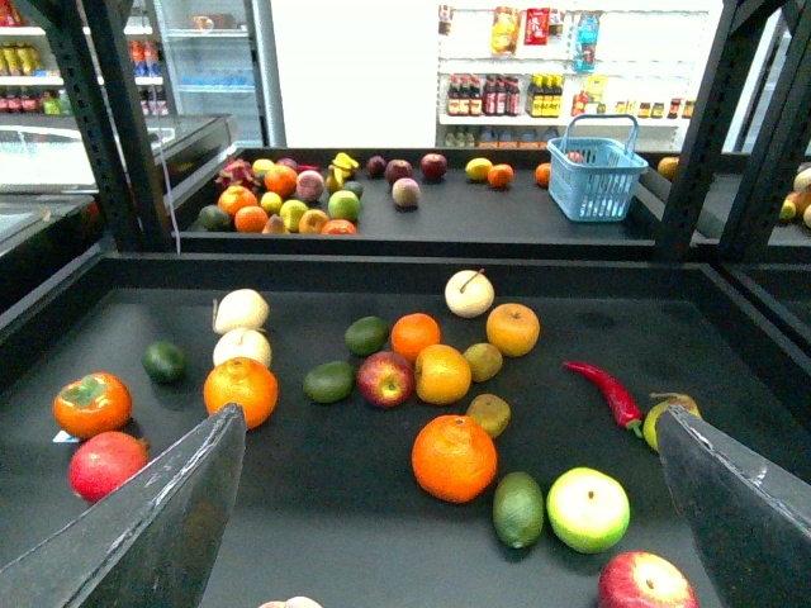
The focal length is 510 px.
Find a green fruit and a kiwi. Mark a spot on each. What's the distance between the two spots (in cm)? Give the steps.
Green fruit: at (517, 507), depth ≈ 54.5 cm
Kiwi: at (489, 413), depth ≈ 66.0 cm
Gap in the image plane ≈ 7.9 cm
Depth gap = 66.0 − 54.5 = 11.5 cm
Distance = √(gap in the image plane² + depth gap²) = √(7.9² + 11.5²) = 14.0 cm
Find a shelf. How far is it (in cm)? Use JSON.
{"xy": [317, 519], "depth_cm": 57.1}
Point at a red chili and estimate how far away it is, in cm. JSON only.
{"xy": [606, 390], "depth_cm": 73.6}
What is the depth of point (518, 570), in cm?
52.1
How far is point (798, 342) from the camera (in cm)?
76.8
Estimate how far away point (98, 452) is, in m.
0.563
